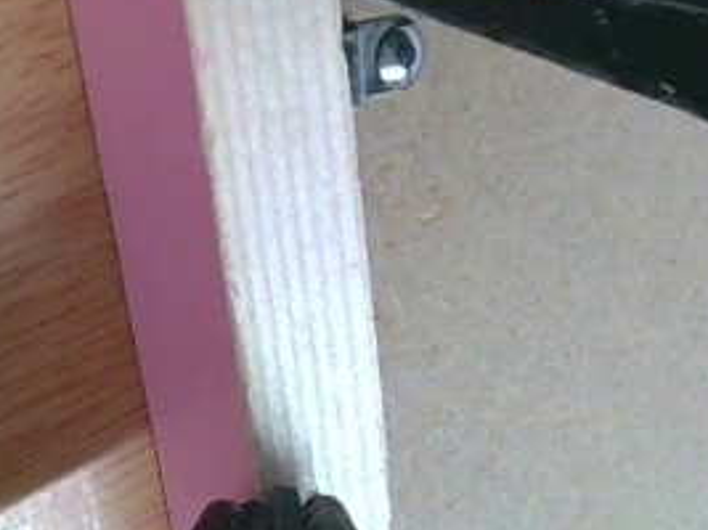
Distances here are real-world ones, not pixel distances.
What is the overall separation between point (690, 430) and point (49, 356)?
115mm

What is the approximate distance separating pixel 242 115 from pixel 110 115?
0.054ft

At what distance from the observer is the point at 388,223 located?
120mm

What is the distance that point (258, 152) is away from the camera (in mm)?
84

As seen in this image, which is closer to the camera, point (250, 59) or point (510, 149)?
point (250, 59)

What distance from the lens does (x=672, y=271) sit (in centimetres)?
16.1

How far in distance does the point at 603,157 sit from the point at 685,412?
52 mm

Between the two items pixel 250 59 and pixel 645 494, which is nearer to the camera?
pixel 250 59

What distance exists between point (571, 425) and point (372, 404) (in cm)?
6.2

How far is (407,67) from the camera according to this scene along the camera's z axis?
0.353 feet

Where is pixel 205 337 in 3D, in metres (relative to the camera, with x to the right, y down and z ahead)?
(-0.013, 0.006, 0.092)

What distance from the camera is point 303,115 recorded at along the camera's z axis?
8.5cm

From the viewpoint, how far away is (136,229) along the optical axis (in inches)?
3.76

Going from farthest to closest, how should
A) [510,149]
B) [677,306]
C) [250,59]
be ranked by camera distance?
[677,306]
[510,149]
[250,59]

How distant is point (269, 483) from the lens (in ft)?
0.309

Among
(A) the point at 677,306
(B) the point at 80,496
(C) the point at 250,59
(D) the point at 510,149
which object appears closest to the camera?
(C) the point at 250,59

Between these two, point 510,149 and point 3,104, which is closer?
point 3,104

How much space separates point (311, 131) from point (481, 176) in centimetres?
4.5

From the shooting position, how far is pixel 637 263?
15.5 cm

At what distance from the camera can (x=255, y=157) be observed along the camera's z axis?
0.084 m

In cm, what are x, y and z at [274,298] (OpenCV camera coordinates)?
(-0.7, 0.3, 8.9)

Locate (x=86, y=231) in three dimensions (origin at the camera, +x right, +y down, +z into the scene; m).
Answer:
(-0.026, -0.003, 0.098)

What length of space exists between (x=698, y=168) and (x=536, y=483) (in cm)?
5.3
